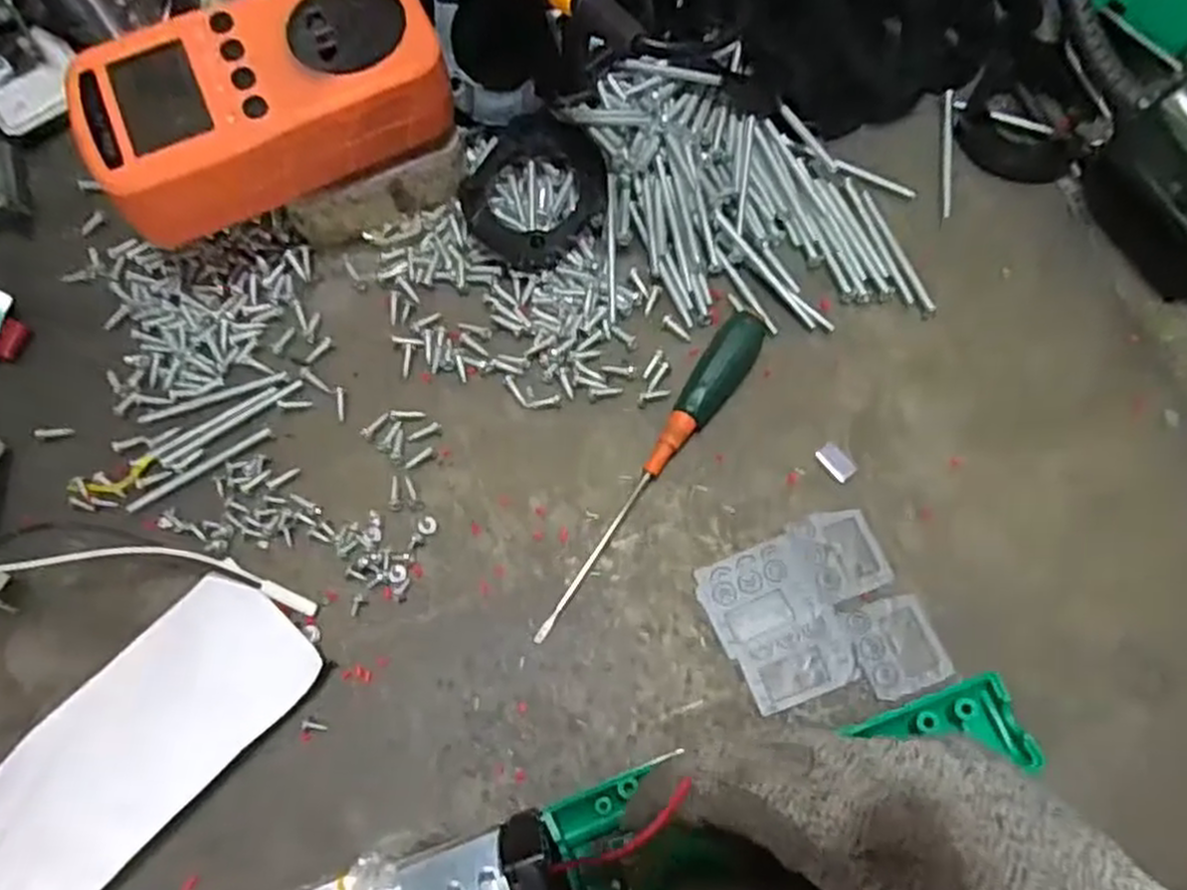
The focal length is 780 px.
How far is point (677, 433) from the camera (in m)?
0.284
